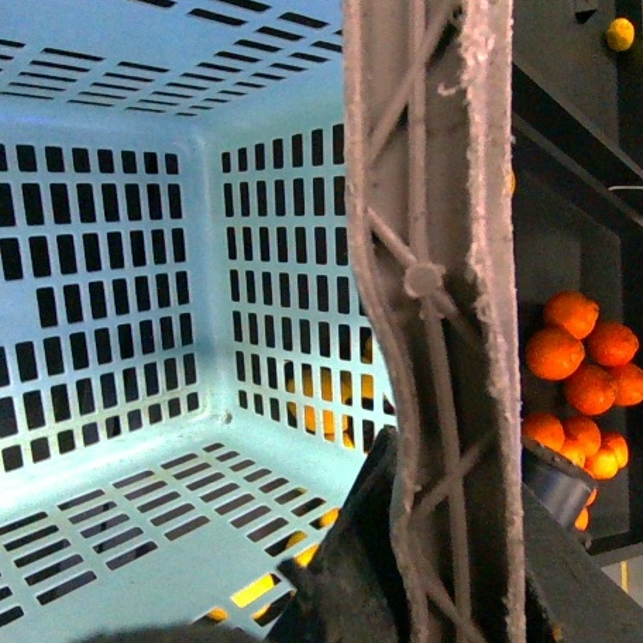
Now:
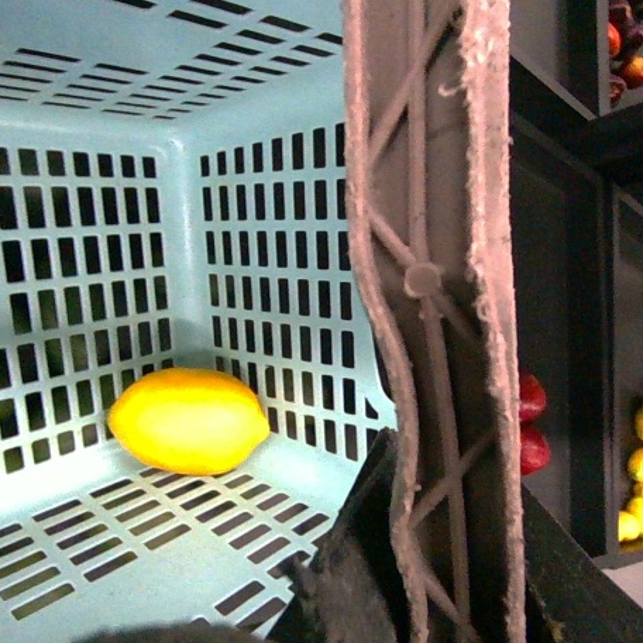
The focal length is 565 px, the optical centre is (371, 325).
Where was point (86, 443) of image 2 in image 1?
[83, 437]
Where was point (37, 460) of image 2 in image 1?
[35, 454]
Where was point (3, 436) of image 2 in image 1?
[1, 430]
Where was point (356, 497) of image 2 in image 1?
on the gripper
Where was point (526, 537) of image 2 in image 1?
on the gripper
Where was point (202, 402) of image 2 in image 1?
moved
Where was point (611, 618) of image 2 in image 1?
on the gripper
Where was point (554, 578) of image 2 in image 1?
on the gripper
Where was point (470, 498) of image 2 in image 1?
on the gripper
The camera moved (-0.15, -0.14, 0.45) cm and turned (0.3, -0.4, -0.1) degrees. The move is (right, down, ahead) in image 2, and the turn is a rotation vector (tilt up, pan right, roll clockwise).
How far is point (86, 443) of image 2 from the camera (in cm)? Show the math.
Same point in image 1: (83, 437)
Lens distortion: small
With the camera's turn undone = (83, 437) rotated by (-0.3, 0.4, 0.1) degrees = (87, 439)
Disparity in y = 439 − 443 = -4 px, too small to triangulate
Estimated depth ≈ 31.7 cm
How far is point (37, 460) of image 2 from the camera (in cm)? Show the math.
Same point in image 1: (35, 454)
Lens distortion: small
With the camera's turn undone = (35, 454) rotated by (-0.3, 0.4, 0.1) degrees = (40, 456)
Disparity in y = 456 − 460 = -4 px, too small to triangulate
Estimated depth ≈ 29.9 cm
